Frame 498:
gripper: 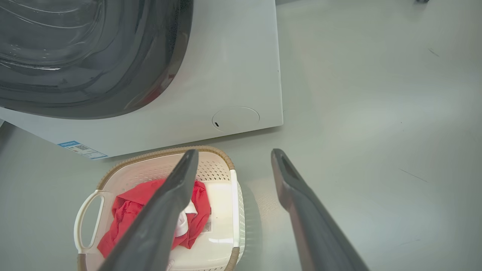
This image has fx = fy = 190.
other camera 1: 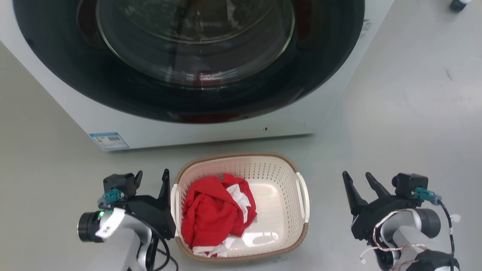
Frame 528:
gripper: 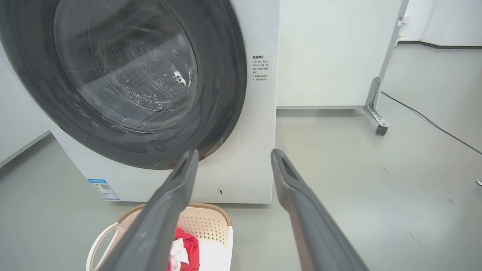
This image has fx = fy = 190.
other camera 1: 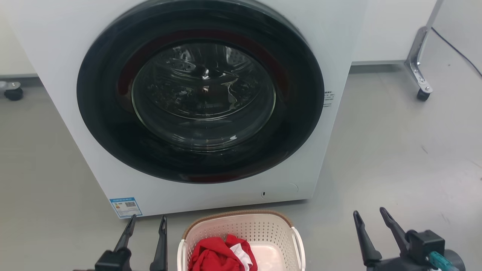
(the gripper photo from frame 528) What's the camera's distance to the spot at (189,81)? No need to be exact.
16 in
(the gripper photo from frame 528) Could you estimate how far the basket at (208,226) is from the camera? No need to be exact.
20 in
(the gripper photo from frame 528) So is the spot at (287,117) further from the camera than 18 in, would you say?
yes
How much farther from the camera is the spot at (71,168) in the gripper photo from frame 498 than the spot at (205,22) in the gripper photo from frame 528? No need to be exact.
12 in
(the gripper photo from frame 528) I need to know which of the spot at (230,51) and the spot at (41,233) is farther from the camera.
the spot at (41,233)
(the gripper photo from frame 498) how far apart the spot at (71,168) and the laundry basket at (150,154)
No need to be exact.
19 in
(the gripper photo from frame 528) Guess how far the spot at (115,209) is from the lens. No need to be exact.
25 in
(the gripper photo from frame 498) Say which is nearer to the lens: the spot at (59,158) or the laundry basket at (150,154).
the laundry basket at (150,154)
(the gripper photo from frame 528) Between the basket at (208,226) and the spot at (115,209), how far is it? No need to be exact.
15 in
